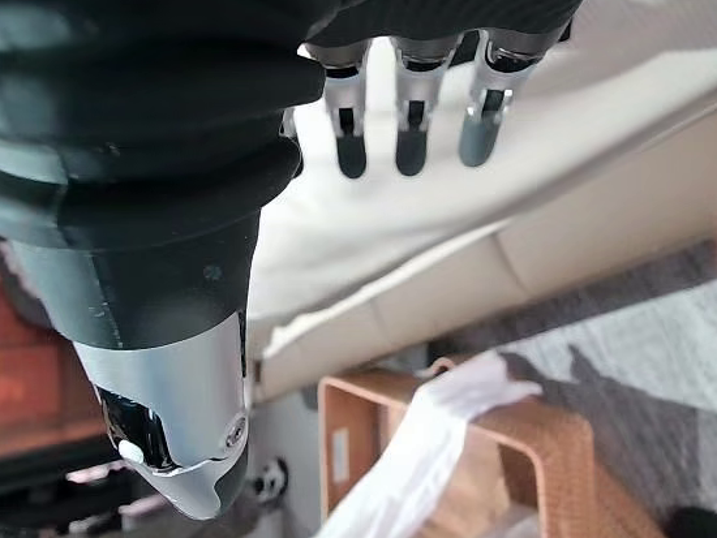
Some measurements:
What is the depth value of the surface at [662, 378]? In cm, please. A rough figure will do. 52
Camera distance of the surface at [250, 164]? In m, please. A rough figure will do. 0.06
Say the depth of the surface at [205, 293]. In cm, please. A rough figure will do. 6
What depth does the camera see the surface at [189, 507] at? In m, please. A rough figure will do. 0.09
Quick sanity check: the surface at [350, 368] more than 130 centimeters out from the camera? no
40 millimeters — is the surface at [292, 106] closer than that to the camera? no
